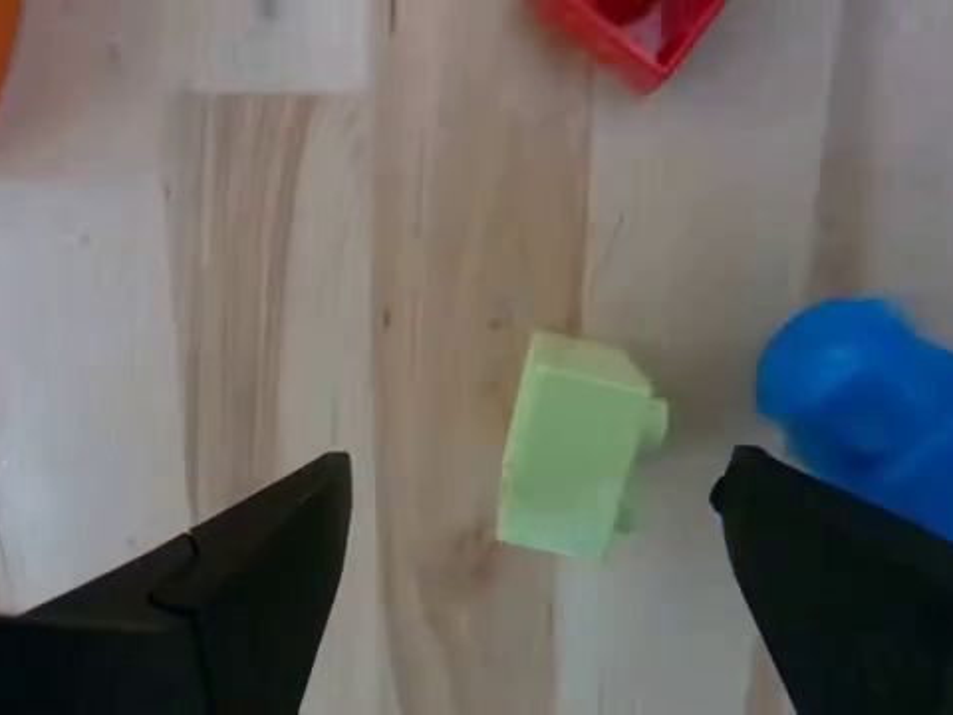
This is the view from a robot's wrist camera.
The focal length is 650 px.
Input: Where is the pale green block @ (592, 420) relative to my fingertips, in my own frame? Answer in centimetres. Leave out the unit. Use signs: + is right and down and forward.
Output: [+0.8, -1.2, -0.3]
